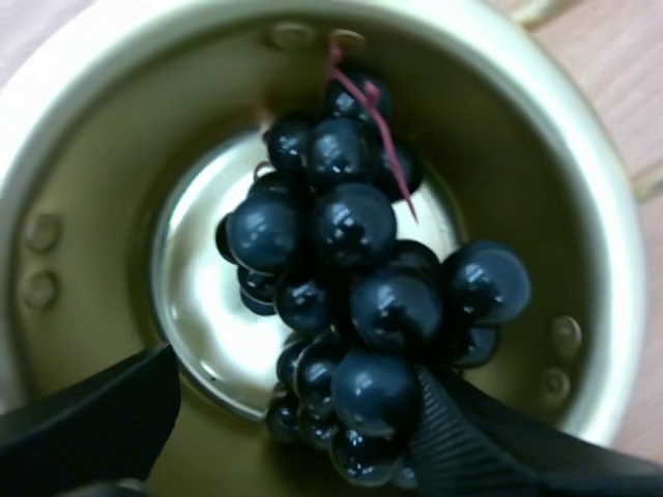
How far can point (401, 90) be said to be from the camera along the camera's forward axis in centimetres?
11.9

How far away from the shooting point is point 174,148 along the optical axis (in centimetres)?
13.7

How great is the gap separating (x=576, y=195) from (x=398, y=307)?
0.052 meters

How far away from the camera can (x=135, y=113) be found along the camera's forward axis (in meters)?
0.106

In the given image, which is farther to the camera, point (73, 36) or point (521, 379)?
point (521, 379)

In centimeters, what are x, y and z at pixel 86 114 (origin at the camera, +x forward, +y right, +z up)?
(9.3, -5.8, 3.2)

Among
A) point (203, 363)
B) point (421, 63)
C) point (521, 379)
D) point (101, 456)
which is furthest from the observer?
point (203, 363)

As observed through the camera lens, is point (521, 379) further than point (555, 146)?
Yes

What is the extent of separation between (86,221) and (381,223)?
0.089m

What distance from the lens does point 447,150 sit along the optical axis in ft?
0.449

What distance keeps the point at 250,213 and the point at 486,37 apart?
2.56 inches

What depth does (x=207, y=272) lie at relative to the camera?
0.536 ft

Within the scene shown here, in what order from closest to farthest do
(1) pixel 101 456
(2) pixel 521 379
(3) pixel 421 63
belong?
(1) pixel 101 456 → (3) pixel 421 63 → (2) pixel 521 379

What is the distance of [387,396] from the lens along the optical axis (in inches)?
3.56

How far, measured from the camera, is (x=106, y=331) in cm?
13.7

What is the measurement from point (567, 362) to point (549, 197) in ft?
0.152

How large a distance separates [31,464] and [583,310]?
0.399 feet

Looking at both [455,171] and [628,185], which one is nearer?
[628,185]

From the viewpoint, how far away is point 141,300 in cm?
15.7

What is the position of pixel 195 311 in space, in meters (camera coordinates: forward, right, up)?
(0.165, -0.057, -0.024)

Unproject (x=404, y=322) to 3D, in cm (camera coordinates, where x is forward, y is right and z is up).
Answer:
(9.0, 1.6, -1.6)

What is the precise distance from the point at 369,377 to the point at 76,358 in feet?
0.301

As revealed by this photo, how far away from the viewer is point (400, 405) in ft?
0.301
